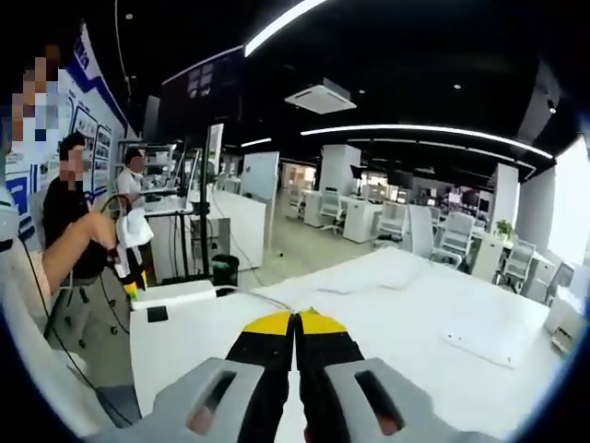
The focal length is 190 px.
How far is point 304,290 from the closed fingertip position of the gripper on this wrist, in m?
0.423

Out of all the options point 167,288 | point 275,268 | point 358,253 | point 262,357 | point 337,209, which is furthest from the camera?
point 337,209

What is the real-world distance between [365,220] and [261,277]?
94.97 inches

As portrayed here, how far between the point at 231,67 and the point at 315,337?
0.874 meters

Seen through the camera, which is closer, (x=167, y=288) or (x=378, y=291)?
(x=167, y=288)

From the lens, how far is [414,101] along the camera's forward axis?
7.857 feet

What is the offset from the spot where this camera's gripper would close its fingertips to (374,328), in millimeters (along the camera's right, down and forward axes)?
(176, 186, 251)

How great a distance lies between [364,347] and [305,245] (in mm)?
2857

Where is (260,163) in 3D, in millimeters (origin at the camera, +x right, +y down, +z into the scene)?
(-464, -827, 2523)

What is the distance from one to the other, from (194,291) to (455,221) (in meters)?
3.164

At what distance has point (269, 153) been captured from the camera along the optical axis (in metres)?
2.348

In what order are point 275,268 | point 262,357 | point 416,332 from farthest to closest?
point 275,268
point 416,332
point 262,357

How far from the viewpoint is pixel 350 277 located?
63.0 cm

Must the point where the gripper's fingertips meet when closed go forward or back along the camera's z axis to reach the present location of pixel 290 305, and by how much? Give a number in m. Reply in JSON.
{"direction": "forward", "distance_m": 0.326}

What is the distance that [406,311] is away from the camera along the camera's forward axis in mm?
435

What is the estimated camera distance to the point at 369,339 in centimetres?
34.2

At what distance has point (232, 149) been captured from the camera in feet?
16.287

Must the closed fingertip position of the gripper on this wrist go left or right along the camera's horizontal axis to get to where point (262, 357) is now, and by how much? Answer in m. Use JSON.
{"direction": "left", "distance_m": 0.024}

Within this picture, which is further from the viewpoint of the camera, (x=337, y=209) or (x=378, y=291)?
(x=337, y=209)

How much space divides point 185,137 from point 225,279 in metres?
1.212

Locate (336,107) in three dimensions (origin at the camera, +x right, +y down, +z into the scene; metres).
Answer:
(0.780, -2.152, 3.040)

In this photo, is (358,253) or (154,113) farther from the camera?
(358,253)

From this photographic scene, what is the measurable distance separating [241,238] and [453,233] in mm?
2906

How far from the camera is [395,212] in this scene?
10.374ft

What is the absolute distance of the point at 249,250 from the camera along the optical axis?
2.075 metres

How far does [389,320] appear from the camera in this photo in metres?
0.401

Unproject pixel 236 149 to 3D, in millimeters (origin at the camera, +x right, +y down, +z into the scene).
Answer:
(-1632, -2098, 5004)
